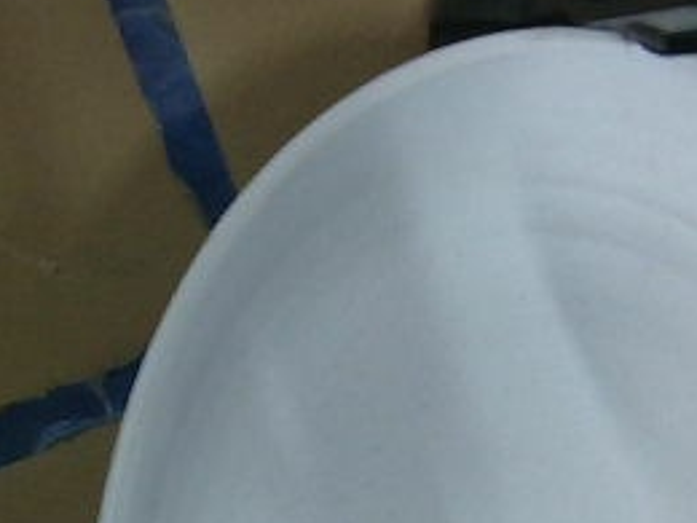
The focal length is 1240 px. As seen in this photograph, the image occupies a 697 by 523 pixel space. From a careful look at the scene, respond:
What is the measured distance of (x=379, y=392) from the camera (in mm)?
204

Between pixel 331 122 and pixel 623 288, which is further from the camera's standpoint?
pixel 623 288

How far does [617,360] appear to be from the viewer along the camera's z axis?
224mm

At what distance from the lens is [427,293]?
0.678 ft

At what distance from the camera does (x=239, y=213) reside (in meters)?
0.16

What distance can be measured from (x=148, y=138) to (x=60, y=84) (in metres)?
0.02

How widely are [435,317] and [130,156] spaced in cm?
5.9

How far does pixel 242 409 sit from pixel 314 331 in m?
0.02

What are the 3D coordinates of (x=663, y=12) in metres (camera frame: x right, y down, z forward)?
(0.043, -0.034, 0.182)

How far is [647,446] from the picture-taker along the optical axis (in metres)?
0.23

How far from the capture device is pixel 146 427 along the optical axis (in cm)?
14.9

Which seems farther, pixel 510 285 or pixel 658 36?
pixel 510 285

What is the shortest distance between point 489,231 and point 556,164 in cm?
1.5

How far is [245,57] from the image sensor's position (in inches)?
8.73

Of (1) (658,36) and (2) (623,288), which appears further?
(2) (623,288)

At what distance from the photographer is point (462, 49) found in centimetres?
18.5

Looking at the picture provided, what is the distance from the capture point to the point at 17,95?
207mm

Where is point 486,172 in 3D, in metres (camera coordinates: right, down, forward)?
(0.022, -0.014, 0.203)

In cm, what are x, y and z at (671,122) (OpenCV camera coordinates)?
(5.1, -2.2, 20.9)

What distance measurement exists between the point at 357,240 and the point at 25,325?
6.0 cm

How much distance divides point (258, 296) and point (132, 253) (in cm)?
4.4
